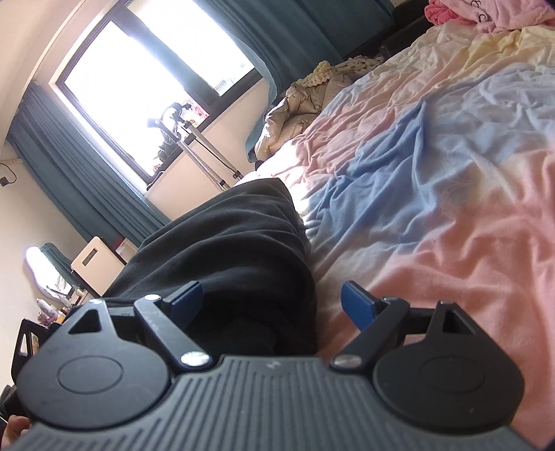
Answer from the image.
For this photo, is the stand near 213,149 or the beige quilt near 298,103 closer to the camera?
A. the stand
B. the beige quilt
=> B.
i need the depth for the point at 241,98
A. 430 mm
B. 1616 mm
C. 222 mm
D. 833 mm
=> B.
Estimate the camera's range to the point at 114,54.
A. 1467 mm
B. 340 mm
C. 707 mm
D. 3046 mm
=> A.
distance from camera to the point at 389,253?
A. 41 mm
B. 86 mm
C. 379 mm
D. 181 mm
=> D.
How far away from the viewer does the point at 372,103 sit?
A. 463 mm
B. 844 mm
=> A.
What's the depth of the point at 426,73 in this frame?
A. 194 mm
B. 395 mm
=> B.
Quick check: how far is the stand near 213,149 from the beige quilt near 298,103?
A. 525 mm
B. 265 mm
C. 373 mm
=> A.
